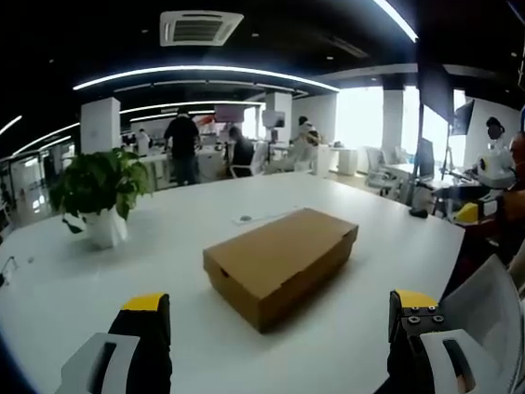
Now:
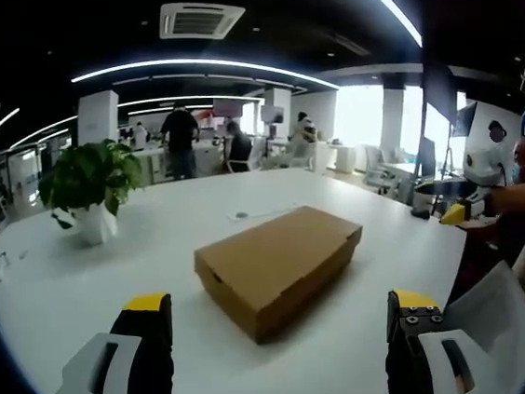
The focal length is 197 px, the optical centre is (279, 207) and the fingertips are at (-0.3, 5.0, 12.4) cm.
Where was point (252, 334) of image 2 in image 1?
[255, 324]
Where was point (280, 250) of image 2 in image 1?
[281, 248]
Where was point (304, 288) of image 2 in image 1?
[302, 283]
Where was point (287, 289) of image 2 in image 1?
[286, 280]
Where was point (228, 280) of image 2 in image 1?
[234, 275]
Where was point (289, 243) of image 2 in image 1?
[289, 242]
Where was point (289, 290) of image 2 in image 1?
[289, 282]
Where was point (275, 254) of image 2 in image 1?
[276, 252]
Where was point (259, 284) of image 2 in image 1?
[262, 277]
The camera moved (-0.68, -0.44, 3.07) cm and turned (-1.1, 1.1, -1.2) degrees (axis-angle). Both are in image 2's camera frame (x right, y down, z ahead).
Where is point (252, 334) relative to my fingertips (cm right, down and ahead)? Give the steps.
Same point in image 1: (255, 324)
Lens distortion: too large to triangulate
Estimated depth ≈ 22.9 cm
Right of the camera ≈ -3.7 cm
Down from the camera ≈ 17.5 cm
From the fingertips = (right, down, depth) - fingertips = (-3.7, 17.5, 22.9) - (-0.3, 5.0, 12.4) = (-3.4, 12.5, 10.5) cm
Between the fingers? no
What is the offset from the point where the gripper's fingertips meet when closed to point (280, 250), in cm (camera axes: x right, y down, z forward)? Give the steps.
Same point in image 1: (281, 248)
Lens distortion: small
Without the rotation = (281, 248) rotated by (1.1, -1.1, 1.2) degrees = (276, 244)
Disparity in y = 244 - 250 = -6 px, too small to triangulate
Estimated depth ≈ 30.8 cm
Right of the camera = (x - centre x) × depth / focal length = (280 - 279) × 30.8 / 197 = 0.2 cm
Down from the camera = (y - centre y) × depth / focal length = (250 - 207) × 30.8 / 197 = 6.7 cm
From the fingertips = (right, down, depth) - fingertips = (0.2, 6.7, 30.8) - (-0.3, 5.0, 12.4) = (0.5, 1.7, 18.4) cm
Between the fingers? no
